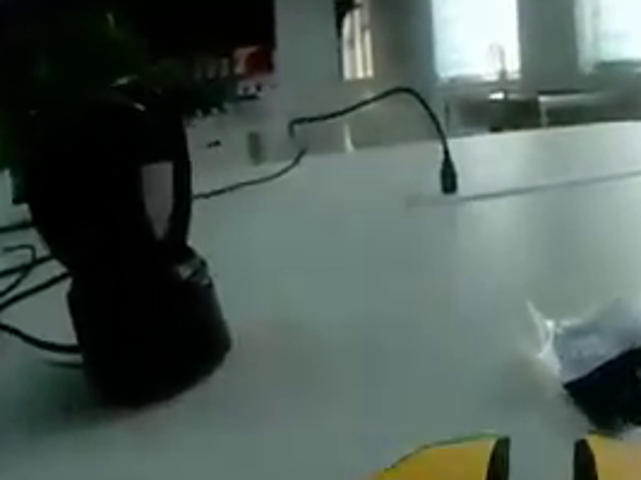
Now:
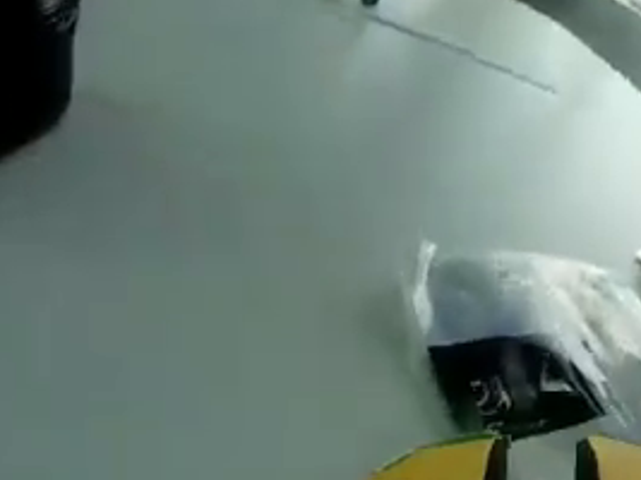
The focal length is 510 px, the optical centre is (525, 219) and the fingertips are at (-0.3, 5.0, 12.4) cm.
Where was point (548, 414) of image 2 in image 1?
out of view
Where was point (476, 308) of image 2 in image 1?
[600, 342]
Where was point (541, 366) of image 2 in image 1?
out of view
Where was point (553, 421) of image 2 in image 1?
out of view
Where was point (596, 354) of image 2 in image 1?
out of view
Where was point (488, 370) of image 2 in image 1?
[623, 383]
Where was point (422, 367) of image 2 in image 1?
[560, 401]
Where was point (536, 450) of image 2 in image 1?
out of view
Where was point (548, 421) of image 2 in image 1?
out of view
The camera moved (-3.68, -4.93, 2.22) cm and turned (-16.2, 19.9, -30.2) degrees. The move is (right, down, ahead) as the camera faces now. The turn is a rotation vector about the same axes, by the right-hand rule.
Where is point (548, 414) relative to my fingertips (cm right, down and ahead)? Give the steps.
Match in image 1: out of view, so can't triangulate
Depth by eye: about 16.0 cm
Right of the camera: about 0.8 cm
Down from the camera: about 6.5 cm
From the fingertips = (right, down, depth) - fingertips = (0.8, 6.5, 16.0) - (-0.3, 5.0, 12.4) = (1.1, 1.5, 3.6) cm
If I closed now, would that point be between the fingertips? no
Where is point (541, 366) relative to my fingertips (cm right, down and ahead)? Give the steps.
Match in image 1: out of view, so can't triangulate
Depth by eye: about 17.6 cm
Right of the camera = (x - centre x) * depth / focal length = (541 - 525) * 17.6 / 510 = 0.6 cm
Down from the camera = (y - centre y) * depth / focal length = (366 - 219) * 17.6 / 510 = 5.1 cm
From the fingertips = (right, down, depth) - fingertips = (0.6, 5.1, 17.6) - (-0.3, 5.0, 12.4) = (0.9, 0.1, 5.2) cm
If I closed now, would that point be between the fingertips? no
